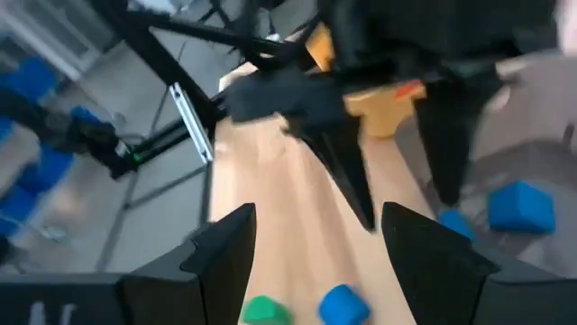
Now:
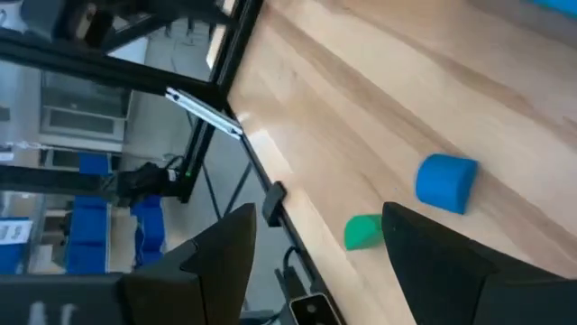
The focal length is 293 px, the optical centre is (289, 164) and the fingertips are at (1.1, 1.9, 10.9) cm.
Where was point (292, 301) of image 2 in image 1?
out of view
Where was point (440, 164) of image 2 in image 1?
[346, 297]
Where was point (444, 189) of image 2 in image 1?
[339, 319]
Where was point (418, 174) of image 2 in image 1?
[328, 295]
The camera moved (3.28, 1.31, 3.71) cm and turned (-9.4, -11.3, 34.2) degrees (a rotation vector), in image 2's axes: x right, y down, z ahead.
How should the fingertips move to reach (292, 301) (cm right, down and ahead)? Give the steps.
In image 1: out of view, so can't triangulate
Depth ≈ 26.4 cm
Right of the camera ≈ 0.3 cm
Down from the camera ≈ 12.5 cm
Offset = (right, down, depth) - fingertips = (0.3, 12.5, 26.4) - (1.1, 1.9, 10.9) = (-0.8, 10.6, 15.5) cm
Between the fingers? no
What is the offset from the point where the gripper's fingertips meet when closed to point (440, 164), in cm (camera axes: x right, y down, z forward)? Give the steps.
In image 1: (346, 297)
Lens distortion: small
Without the rotation = (346, 297) rotated by (9.4, 11.3, -34.2) degrees = (457, 181)
Disparity in x = 457 - 440 = 17 px
Pixels from centre = 457 - 289 = 168 px
Depth = (focal length * move right - pixels from centre * move ahead) / disparity = (293 * 3.28 - 168 * 3.71) / 17 = (961.04 - 623.28) / 17 = 337.76 / 17 = 19.9 cm
Right of the camera = (x - centre x) * depth / focal length = (440 - 289) * 19.9 / 293 = 10.3 cm
Down from the camera = (y - centre y) * depth / focal length = (164 - 164) * 19.9 / 293 = 0.0 cm
Offset = (right, down, depth) - fingertips = (10.3, 0.0, 19.9) - (1.1, 1.9, 10.9) = (9.2, -1.9, 9.0) cm
Between the fingers? no
